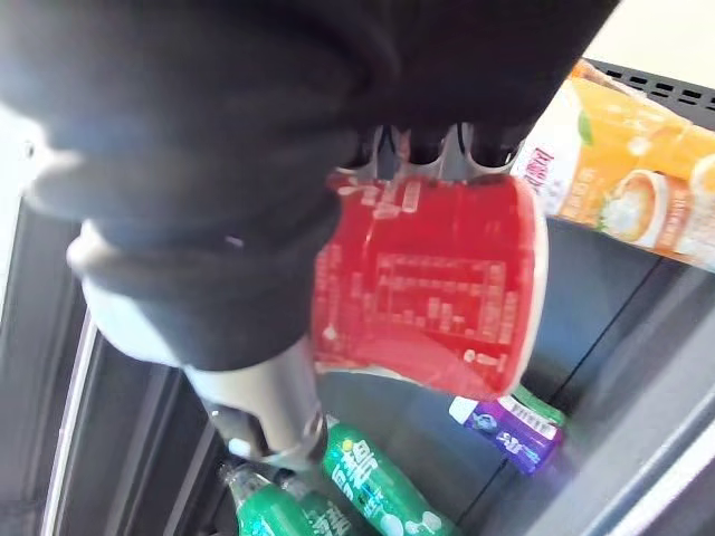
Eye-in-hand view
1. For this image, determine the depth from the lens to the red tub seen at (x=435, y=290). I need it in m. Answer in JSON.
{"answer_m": 0.087}
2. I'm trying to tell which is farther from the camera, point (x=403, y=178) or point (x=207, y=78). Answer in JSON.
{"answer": "point (x=403, y=178)"}
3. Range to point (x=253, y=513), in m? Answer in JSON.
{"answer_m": 0.336}
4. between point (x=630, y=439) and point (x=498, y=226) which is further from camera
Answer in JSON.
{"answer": "point (x=630, y=439)"}
